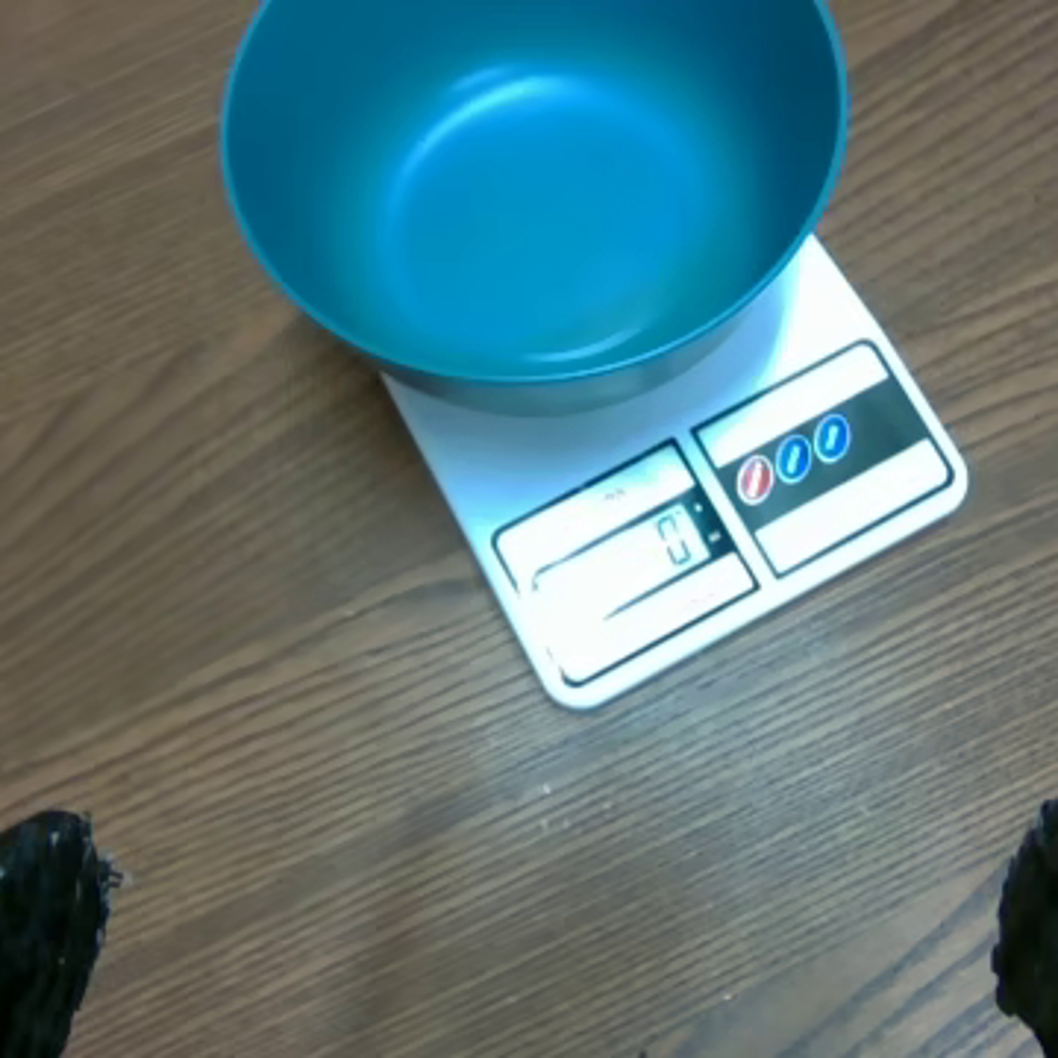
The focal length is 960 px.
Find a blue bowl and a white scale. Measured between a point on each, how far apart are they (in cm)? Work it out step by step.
Blue bowl: at (527, 171), depth ≈ 31.7 cm
White scale: at (659, 512), depth ≈ 30.4 cm
Difference in the image plane ≈ 12.1 cm
Depth difference = 31.7 − 30.4 = 1.3 cm
Distance = √(difference in the image plane² + depth difference²) = √(12.1² + 1.3²) = 12.2 cm
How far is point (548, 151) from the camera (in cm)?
31.9
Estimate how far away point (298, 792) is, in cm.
30.5
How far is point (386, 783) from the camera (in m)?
0.304
